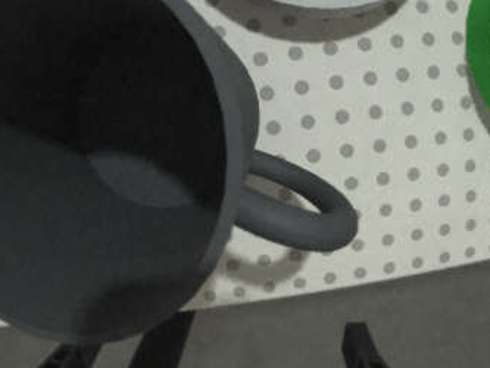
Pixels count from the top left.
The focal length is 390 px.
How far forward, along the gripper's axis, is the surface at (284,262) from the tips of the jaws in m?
0.055 m
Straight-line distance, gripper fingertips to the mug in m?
0.106 m
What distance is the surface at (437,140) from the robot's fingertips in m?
0.132 m
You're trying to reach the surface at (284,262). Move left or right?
Right
